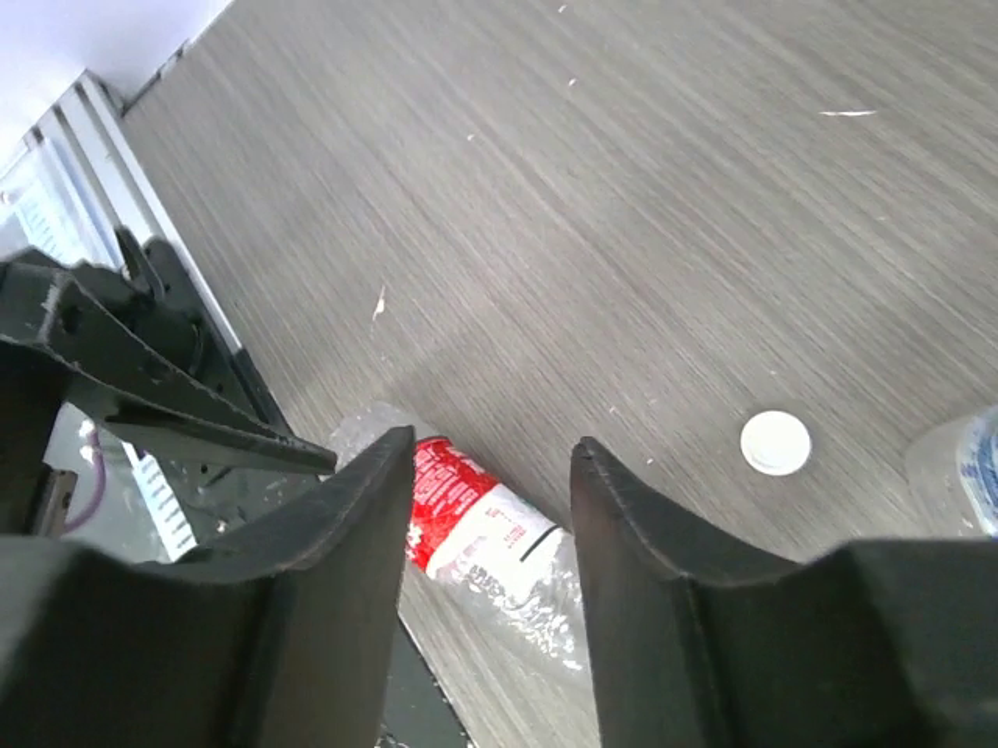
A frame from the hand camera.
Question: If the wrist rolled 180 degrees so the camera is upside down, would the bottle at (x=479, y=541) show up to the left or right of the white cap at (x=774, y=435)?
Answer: right

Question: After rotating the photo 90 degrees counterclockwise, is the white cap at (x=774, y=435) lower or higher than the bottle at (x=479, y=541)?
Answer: higher

